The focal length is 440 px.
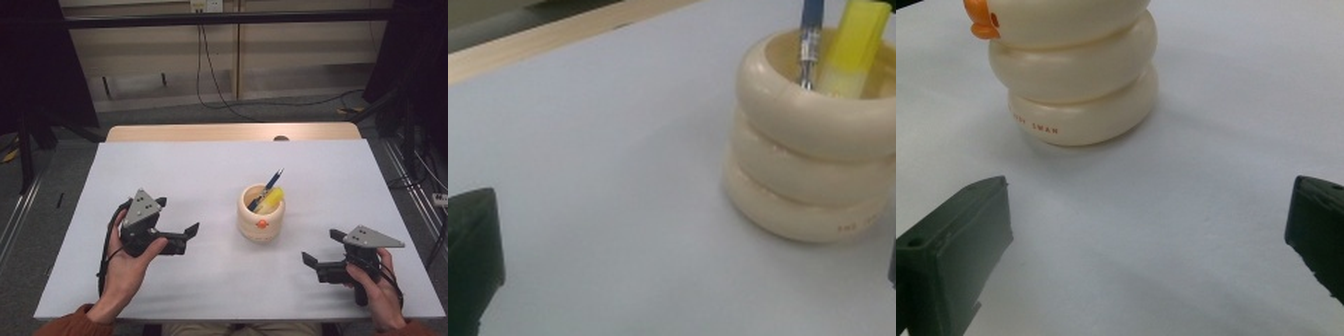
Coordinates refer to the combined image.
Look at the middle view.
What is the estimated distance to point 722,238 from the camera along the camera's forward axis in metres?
0.27

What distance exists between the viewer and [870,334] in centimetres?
22.4

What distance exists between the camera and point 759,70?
22.8cm

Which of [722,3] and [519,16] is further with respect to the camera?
[519,16]

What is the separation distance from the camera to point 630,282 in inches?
9.47

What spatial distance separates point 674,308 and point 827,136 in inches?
4.60

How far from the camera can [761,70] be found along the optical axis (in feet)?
0.74

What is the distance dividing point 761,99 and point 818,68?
0.06 metres

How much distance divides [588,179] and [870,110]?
18.2 centimetres

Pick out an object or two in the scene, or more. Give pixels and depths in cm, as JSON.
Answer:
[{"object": "cup", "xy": [829, 151], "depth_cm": 21.4}]

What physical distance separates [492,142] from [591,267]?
0.467ft

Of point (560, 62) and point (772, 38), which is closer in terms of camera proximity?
point (772, 38)

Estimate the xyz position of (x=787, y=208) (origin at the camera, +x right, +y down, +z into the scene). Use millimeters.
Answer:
(65, 23, 249)

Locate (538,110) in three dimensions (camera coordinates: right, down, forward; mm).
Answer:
(-111, -48, 360)

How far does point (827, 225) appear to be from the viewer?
0.810ft

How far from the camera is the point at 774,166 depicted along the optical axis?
0.773 feet

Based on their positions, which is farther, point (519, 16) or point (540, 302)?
point (519, 16)

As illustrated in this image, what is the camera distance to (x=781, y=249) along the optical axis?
0.862ft
